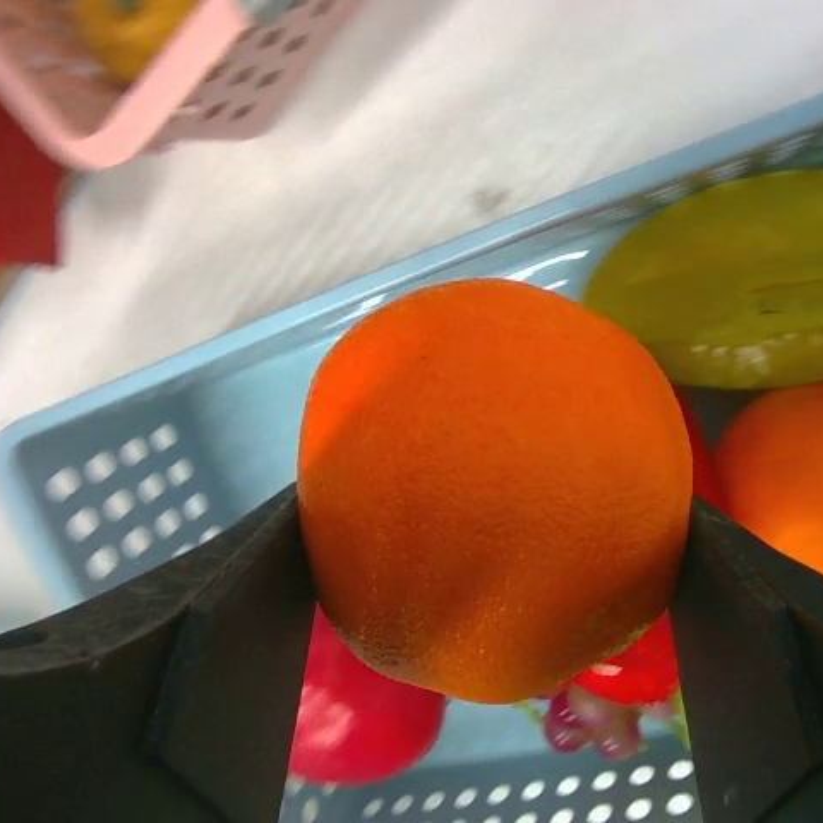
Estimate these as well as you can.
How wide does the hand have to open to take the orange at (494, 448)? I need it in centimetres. Close to 6.2 cm.
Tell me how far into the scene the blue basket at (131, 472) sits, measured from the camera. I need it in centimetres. I'd say 26.9 cm.
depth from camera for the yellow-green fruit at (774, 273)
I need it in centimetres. 19.1 cm.
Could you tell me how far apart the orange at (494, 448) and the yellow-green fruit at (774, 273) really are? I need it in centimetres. Around 11.6 cm, point to point.
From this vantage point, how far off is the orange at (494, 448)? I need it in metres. 0.107 m or so.
